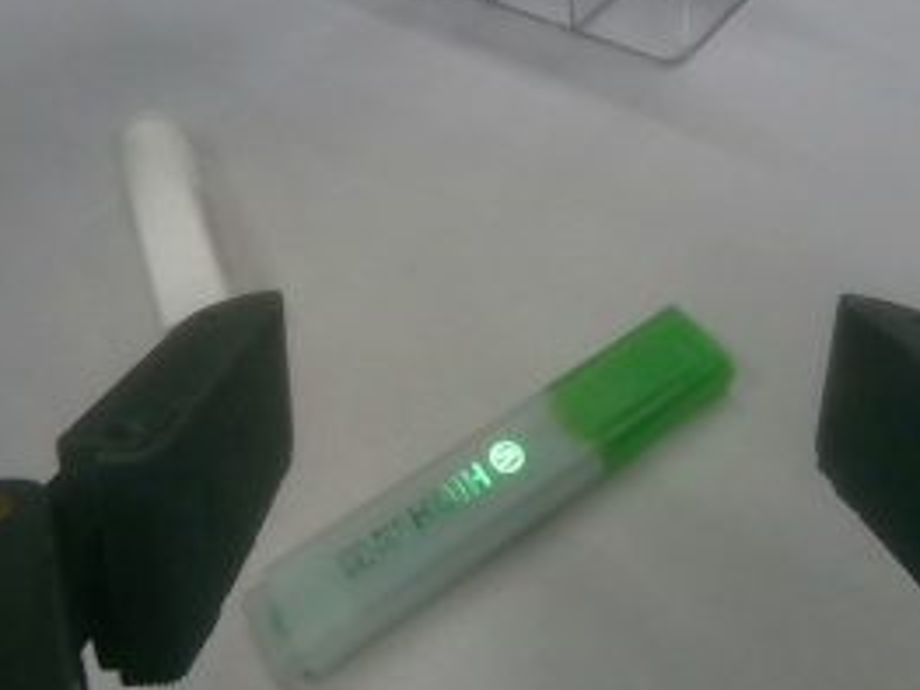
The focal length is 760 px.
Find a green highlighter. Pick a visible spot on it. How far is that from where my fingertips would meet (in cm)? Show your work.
Where the fingertips would meet: at (545, 328), depth ≈ 11.2 cm
Green highlighter: at (498, 485), depth ≈ 16.6 cm
Ahead = object depth - fingertip depth = 16.6 - 11.2 = 5.4 cm
Right of the fingertips ≈ -0.6 cm
Down from the fingertips ≈ 3.7 cm
Straight-line distance = √(ahead² + right² + down²) = √(5.4² + (-0.6)² + 3.7²) = 6.6 cm
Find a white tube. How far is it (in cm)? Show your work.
Pixel: (173, 222)
Opposite edges: (138, 226), (205, 208)
Size in pixels = √((205 - 138)² + (226 - 208)²) = 69 px
Actual size ≈ 2.0 cm
Depth = focal length · actual size / size in pixels = 760 · 2.0 / 69 = 22.0 cm
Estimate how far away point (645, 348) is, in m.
0.181
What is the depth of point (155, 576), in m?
0.066
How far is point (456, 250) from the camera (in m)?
0.227
